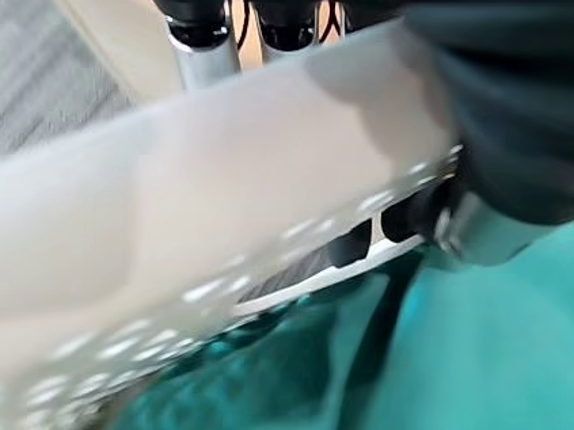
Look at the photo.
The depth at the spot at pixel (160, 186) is 6.0 centimeters.
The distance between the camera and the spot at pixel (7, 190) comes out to 5.7 centimeters.
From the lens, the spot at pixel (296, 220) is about 6.5 centimeters away.
